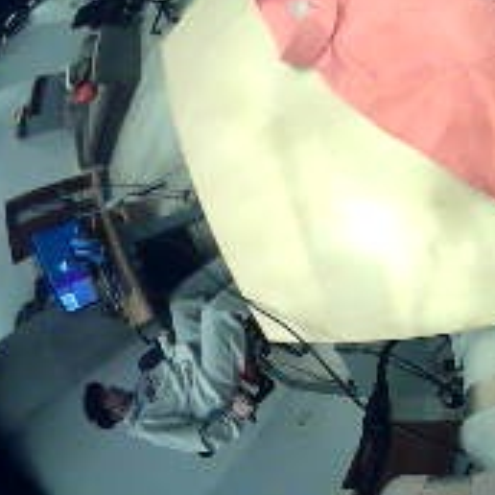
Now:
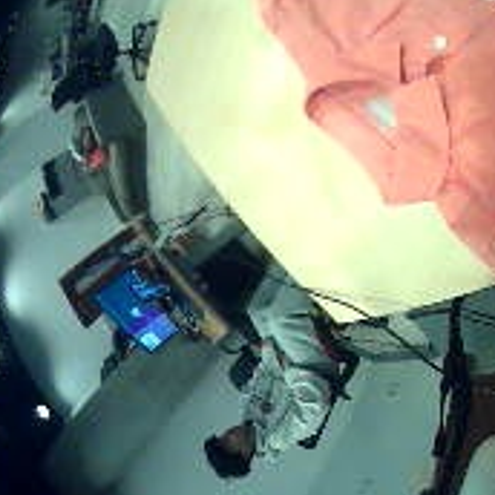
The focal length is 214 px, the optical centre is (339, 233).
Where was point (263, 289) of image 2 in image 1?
[191, 282]
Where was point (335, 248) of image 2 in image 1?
[285, 266]
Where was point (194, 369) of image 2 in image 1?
[105, 347]
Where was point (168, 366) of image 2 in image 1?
[81, 335]
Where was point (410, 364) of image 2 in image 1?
[326, 397]
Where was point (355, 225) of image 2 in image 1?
[311, 249]
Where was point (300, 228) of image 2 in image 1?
[257, 236]
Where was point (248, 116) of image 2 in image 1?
[246, 112]
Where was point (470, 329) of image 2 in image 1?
[395, 374]
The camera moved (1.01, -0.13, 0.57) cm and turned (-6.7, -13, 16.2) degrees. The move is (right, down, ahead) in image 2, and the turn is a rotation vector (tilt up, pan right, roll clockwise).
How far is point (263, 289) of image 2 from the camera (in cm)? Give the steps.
Match in image 1: (191, 282)
Lens distortion: too large to triangulate
Depth ≈ 127.1 cm
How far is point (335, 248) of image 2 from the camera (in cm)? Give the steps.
Match in image 1: (285, 266)
Lens distortion: small
Corrected for the turn = (285, 266) rotated by (6.7, 13, -16.2) degrees = (342, 247)
Parallax in x = 342 - 335 = 7 px, too small to triangulate
Depth ≈ 35.1 cm
